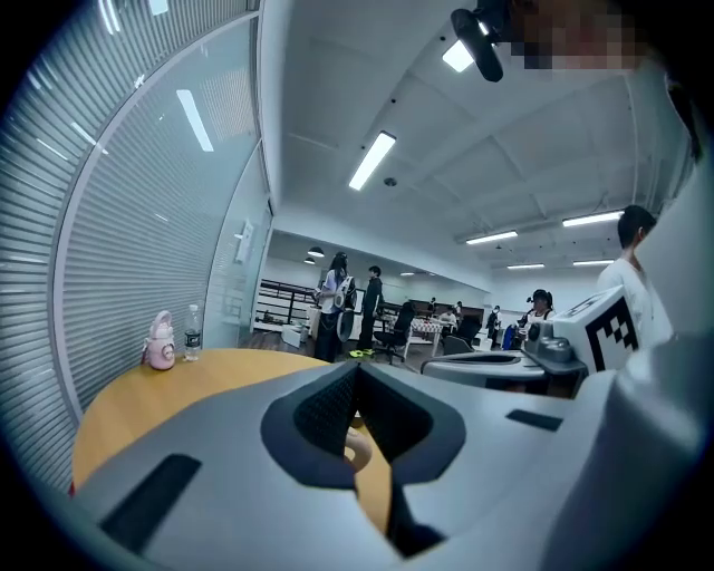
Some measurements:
The spot at <427, 181> is how far from the spot at <233, 224>?
Options: 1.73 m | 7.24 m | 3.54 m | 14.80 m
=> 3.54 m
Does the camera see the spot at <427, 181> at a greater distance than the spot at <243, 261>?
Options: Yes | No
=> Yes
Give me the depth of the spot at <426, 328>.
Options: 6.74 m | 3.40 m | 13.39 m | 26.59 m
=> 3.40 m
Could you estimate how far the spot at <257, 245> is from the camera?
Options: 2.35 m | 0.79 m | 0.46 m | 1.37 m
=> 2.35 m
Check: the spot at <245, 315> nearer than 5 m to camera?
Options: Yes | No
=> Yes
